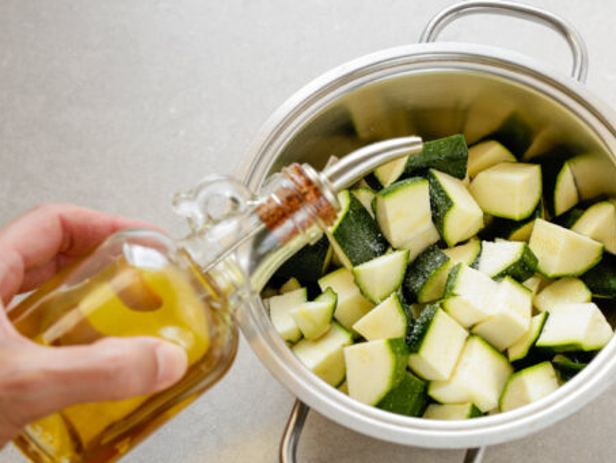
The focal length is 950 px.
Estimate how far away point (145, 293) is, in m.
0.477
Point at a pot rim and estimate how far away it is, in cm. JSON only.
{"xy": [612, 144], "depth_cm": 56.8}
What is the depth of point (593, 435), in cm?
67.1
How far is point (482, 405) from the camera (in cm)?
56.5
